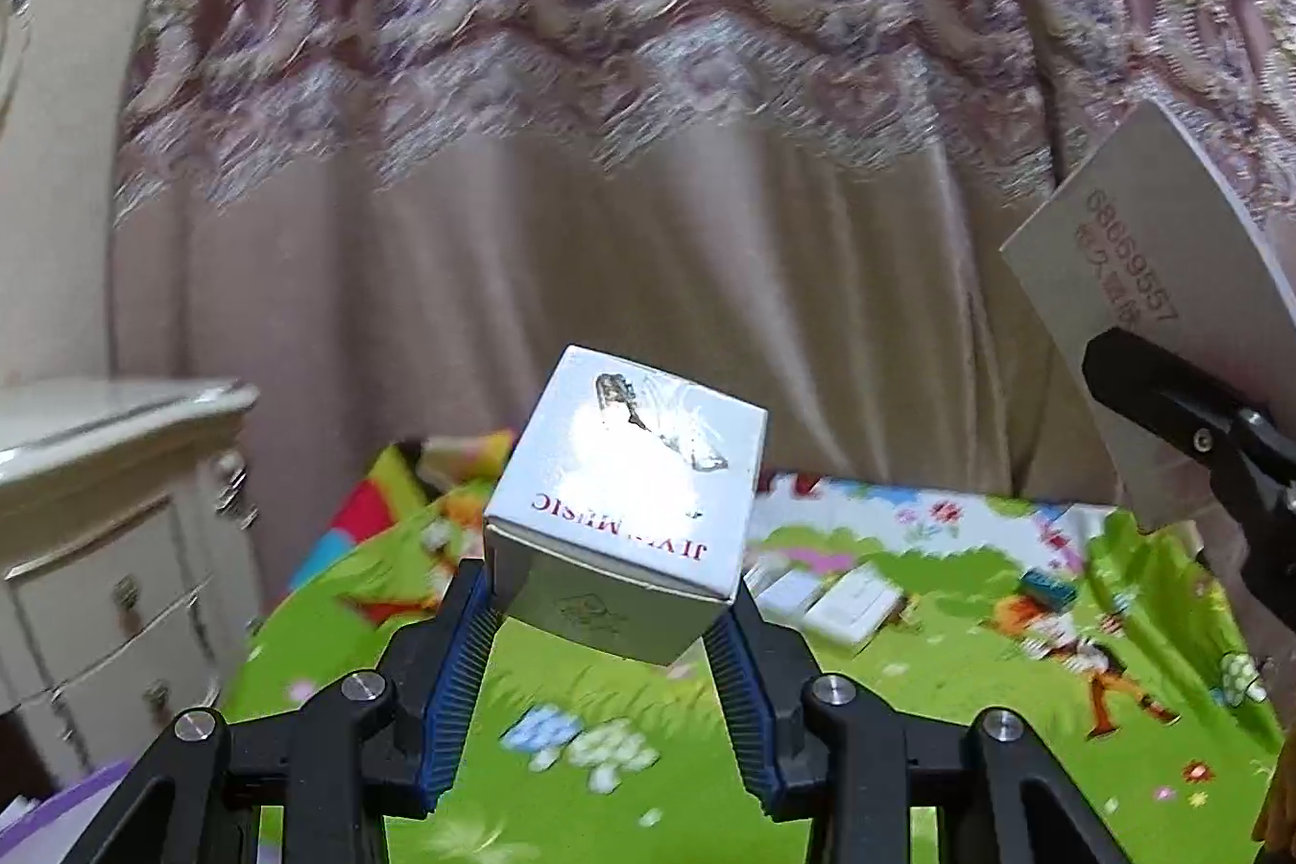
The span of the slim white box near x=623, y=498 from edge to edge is 40 mm.
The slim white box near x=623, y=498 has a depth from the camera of 94 mm.
